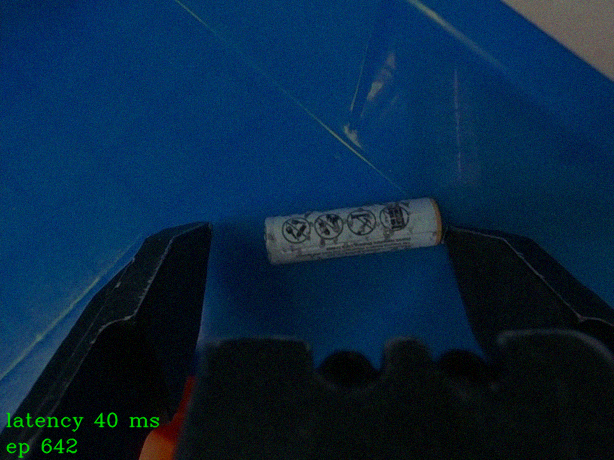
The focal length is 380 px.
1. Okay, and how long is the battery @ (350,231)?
4.6cm
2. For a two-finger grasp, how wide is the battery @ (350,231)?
1.2cm
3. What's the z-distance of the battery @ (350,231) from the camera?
9.8cm
